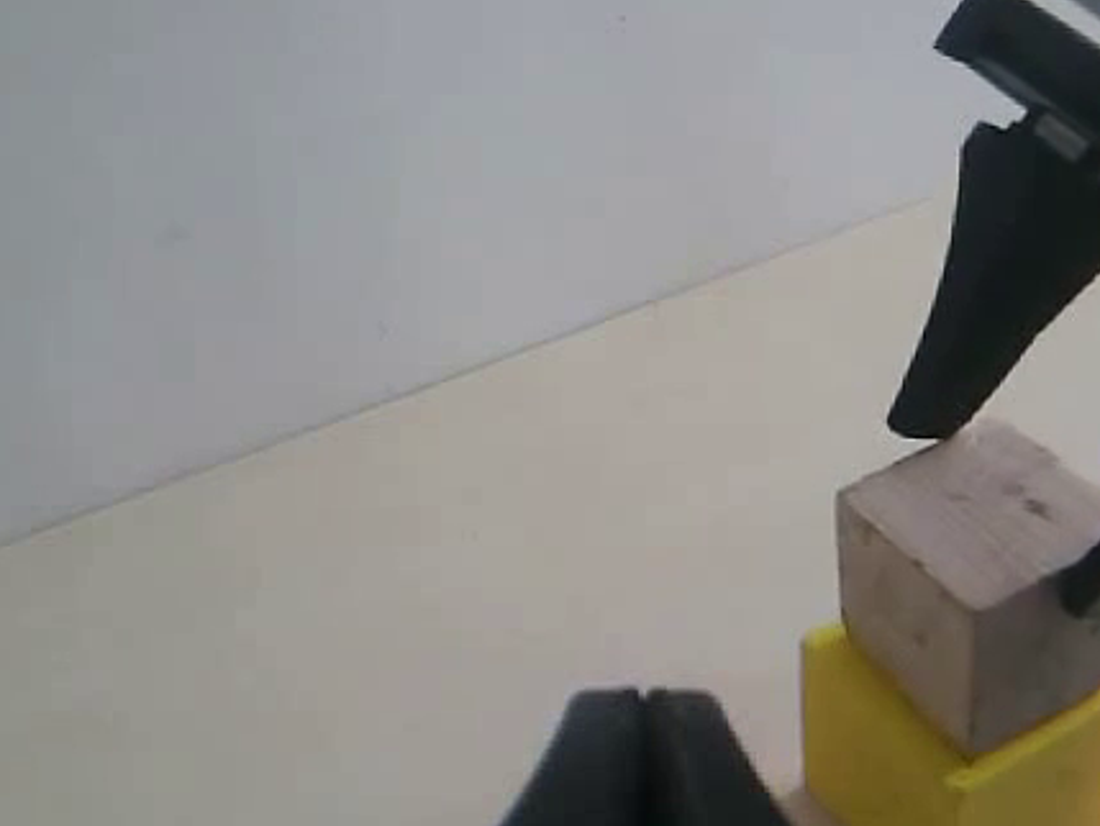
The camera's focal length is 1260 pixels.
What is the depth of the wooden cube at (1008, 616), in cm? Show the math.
Actual span ~ 6.8 cm
Opposite edges: (926, 453), (1056, 712)
Span in the image = sqrt((1056 - 926)**2 + (712 - 453)**2) = 290 px
Depth = focal length * actual span / span in the image = 1260 * 6.8 / 290 = 29.5 cm
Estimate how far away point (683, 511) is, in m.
0.599
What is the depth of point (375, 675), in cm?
53.2
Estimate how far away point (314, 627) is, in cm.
55.8
